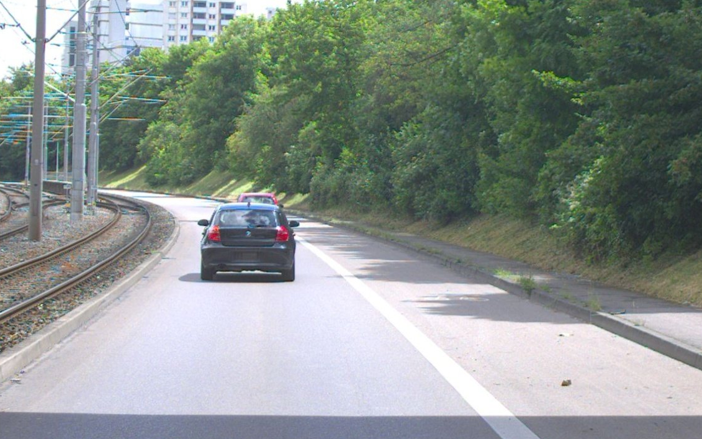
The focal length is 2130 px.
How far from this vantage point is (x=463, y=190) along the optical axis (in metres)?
65.8

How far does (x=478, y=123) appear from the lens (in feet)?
198

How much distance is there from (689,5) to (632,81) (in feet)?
6.08

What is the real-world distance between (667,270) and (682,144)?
2.67 m

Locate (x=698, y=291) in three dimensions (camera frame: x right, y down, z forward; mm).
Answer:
(4963, 1016, 30396)

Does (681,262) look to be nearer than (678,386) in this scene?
No

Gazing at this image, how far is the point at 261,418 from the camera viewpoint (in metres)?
15.7

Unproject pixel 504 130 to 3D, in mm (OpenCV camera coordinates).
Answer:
(4239, -2449, 58977)

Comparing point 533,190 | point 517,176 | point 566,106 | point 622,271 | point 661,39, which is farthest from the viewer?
point 517,176

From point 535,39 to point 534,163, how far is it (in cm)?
802

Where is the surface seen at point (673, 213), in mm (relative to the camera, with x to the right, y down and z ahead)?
(5113, -85, 33842)

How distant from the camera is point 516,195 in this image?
5230 cm

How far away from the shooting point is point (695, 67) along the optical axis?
33398mm

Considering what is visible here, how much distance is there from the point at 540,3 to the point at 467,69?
2629 cm

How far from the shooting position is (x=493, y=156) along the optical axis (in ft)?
204

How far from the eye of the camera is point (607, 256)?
3931cm

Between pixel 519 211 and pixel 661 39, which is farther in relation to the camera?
pixel 519 211

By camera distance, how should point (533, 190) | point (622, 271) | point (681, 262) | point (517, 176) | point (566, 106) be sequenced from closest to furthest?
point (681, 262) → point (622, 271) → point (566, 106) → point (533, 190) → point (517, 176)

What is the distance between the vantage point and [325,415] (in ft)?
52.3

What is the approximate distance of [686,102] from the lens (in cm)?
3266

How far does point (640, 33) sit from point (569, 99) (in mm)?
12304

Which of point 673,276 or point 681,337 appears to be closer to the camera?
point 681,337

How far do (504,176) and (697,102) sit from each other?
26925 mm
